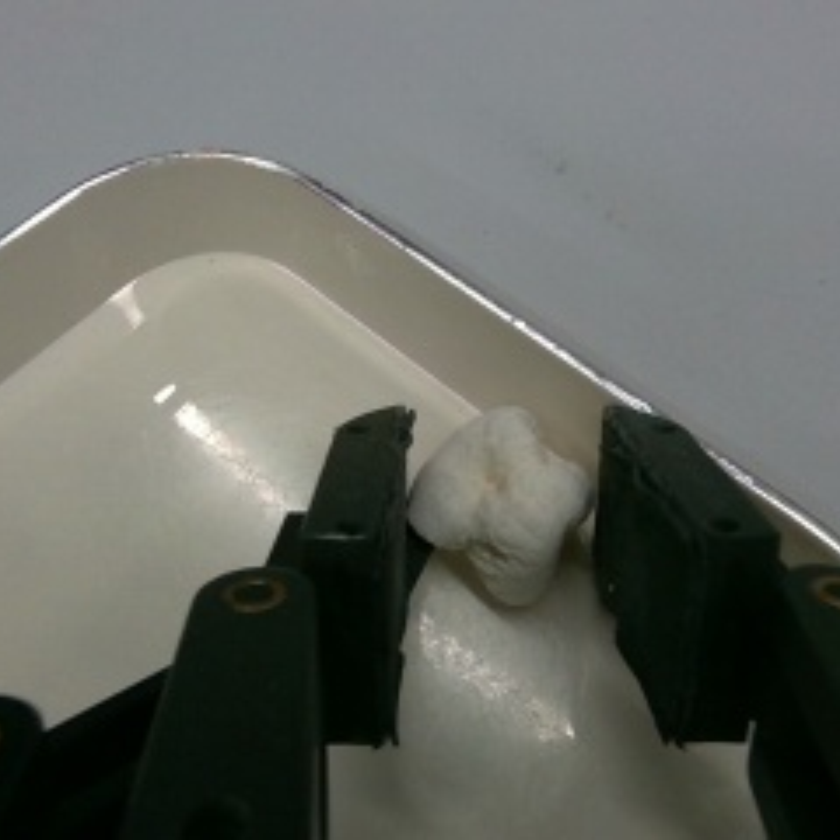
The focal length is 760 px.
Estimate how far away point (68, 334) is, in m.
0.13
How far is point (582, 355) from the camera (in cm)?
12.9
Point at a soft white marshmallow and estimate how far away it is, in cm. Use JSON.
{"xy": [498, 495], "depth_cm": 9.8}
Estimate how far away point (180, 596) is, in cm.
11.0
